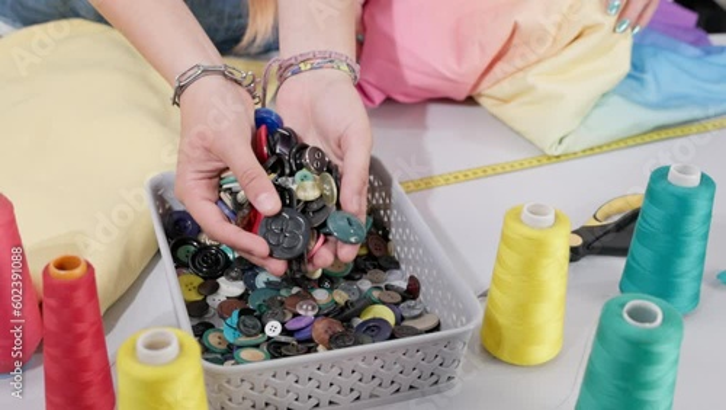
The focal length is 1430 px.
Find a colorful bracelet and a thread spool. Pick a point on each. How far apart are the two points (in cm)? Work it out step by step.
Colorful bracelet: at (308, 66), depth ≈ 119.3 cm
Thread spool: at (529, 287), depth ≈ 99.4 cm
Gap across the image ≈ 23.6 cm
Depth gap = 119.3 - 99.4 = 19.9 cm
Total distance = sqrt(gap across the image^2 + depth gap^2) = sqrt(23.6^2 + 19.9^2) = 30.9 cm
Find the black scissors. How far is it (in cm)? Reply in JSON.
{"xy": [607, 228], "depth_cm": 114.4}
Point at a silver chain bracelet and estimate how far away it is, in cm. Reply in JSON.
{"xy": [215, 70], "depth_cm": 114.3}
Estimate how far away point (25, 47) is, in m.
1.31
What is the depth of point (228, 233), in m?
1.05
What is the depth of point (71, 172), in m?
1.14
